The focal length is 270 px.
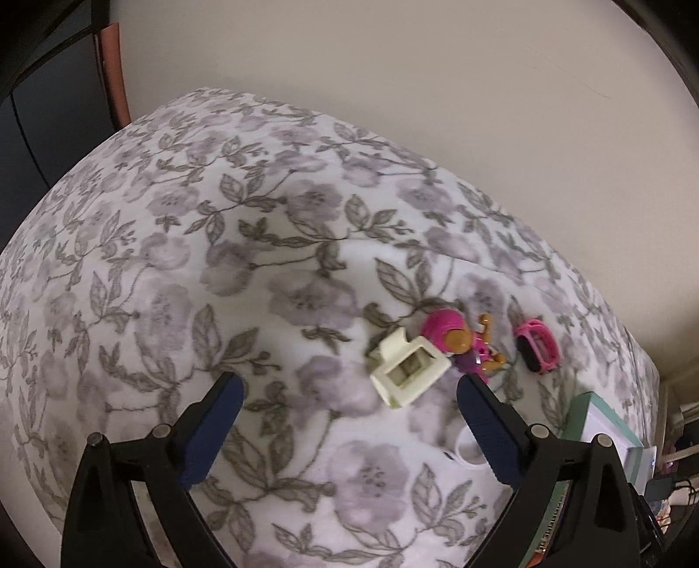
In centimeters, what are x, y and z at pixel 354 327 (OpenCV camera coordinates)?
(0.5, 2.2, 21.8)

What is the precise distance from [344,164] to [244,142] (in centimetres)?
15.1

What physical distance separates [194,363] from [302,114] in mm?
408

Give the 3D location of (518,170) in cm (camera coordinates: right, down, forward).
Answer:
(24.0, -18.3, 29.1)

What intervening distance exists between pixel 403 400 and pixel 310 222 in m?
0.186

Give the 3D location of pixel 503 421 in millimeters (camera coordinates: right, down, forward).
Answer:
(51, 40, 72)

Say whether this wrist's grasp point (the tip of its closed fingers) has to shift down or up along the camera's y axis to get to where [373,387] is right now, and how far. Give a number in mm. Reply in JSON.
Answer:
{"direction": "down", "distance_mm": 32}

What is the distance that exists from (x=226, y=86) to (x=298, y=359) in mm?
613

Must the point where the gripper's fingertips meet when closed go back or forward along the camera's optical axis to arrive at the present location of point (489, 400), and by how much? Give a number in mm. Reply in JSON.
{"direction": "back", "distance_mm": 46}

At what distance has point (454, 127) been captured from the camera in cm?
30.2

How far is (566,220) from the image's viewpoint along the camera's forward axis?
0.289 m

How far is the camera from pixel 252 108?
36.8 cm

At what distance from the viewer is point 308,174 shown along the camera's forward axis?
29.3 centimetres

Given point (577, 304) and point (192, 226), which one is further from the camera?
point (577, 304)

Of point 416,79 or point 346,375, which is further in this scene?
point 416,79

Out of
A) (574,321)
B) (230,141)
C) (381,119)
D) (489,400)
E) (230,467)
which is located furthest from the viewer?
(381,119)

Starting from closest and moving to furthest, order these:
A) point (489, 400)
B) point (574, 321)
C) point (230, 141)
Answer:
point (489, 400) → point (574, 321) → point (230, 141)

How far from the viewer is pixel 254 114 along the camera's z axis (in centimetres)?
35.6

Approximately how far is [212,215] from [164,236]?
0.188 feet

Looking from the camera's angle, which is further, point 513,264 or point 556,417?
point 513,264

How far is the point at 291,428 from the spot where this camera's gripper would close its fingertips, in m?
0.083

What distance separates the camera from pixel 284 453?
0.165 meters

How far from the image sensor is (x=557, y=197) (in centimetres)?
27.8

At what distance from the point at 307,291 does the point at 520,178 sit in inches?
13.16

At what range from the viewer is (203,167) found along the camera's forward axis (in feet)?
0.919

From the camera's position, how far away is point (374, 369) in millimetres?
204

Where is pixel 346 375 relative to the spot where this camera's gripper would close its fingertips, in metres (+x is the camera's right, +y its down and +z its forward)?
(-0.001, 0.022, 0.068)
